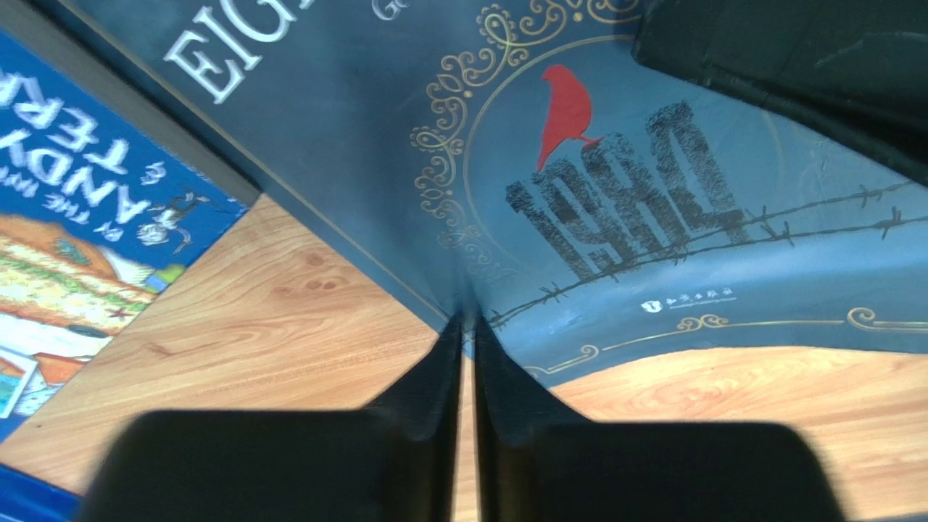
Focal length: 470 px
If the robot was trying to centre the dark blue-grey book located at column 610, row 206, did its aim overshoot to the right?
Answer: no
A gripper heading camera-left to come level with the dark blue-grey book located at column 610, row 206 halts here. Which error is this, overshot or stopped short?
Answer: overshot
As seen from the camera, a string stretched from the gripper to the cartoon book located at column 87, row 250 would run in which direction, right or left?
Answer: left
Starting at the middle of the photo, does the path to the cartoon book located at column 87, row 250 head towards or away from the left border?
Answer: towards
